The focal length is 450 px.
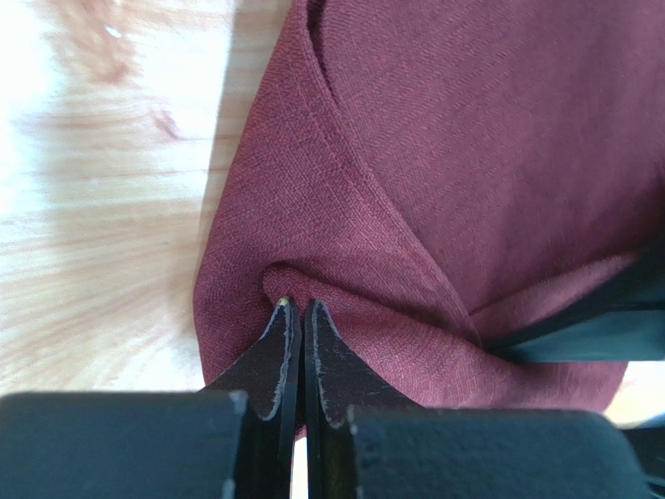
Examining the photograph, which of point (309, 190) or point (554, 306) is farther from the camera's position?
point (554, 306)

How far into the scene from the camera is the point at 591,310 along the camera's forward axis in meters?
0.188

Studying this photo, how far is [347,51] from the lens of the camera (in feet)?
0.466

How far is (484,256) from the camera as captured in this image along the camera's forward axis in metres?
0.205

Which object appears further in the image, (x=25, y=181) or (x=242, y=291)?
(x=242, y=291)

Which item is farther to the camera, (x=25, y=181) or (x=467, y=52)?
(x=467, y=52)

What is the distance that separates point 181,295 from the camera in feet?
0.487

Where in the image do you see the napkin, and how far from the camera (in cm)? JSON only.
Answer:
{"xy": [481, 156], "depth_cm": 18.4}

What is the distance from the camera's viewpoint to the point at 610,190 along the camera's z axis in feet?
0.738

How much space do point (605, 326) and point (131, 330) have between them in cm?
18.5

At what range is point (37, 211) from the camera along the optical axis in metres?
0.117

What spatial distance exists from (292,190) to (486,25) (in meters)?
0.092

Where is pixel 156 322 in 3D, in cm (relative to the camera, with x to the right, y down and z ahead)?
(-6.0, 2.5, 14.8)

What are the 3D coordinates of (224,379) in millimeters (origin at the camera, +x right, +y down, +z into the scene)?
(-20, 24, 82)

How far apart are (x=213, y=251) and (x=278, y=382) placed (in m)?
0.072

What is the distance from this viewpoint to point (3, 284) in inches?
4.73

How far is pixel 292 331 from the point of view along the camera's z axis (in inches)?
4.39
